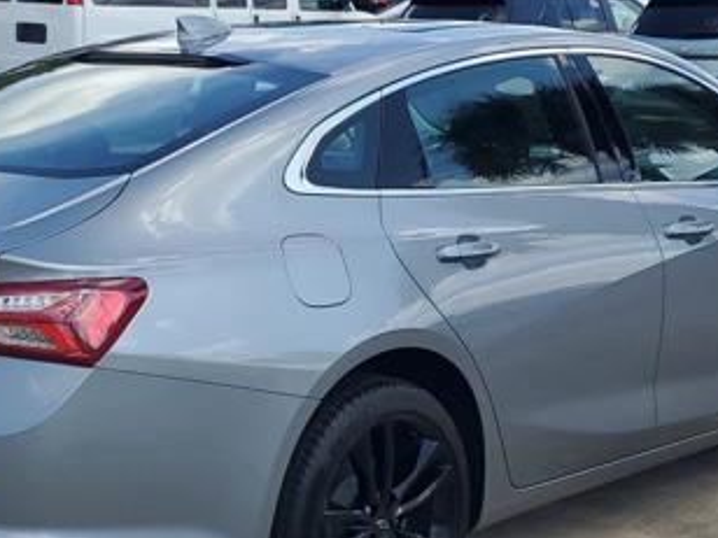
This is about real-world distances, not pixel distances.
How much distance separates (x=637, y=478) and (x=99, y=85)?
2447 mm

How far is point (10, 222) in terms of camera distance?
11.8 ft

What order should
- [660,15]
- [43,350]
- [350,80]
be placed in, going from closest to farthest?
1. [43,350]
2. [350,80]
3. [660,15]

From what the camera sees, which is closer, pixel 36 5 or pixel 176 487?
pixel 176 487

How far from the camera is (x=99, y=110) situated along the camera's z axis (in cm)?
433

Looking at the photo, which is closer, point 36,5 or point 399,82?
point 399,82

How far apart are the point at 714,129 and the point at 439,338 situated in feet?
5.75

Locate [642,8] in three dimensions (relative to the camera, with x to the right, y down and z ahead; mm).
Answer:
(2844, -2621, 16588)

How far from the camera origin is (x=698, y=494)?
5.61m

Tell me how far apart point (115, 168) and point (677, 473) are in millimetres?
2800

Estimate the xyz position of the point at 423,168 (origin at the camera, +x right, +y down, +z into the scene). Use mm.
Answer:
(169, -264, 4329)

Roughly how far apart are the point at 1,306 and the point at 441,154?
1.44 metres

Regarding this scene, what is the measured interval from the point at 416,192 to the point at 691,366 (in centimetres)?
131

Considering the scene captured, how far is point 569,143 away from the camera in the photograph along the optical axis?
4828 millimetres

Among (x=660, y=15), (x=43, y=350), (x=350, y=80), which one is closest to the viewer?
(x=43, y=350)

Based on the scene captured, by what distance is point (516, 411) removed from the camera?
4425 millimetres

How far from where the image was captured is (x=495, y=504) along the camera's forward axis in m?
4.46

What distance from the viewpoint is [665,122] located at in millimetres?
5222

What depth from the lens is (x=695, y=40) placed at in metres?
14.7

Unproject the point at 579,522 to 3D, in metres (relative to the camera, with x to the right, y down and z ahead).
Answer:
(0.71, 0.82, 5.29)

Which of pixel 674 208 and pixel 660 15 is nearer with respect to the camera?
pixel 674 208

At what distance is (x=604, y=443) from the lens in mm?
4768

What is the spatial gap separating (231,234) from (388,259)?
46 cm
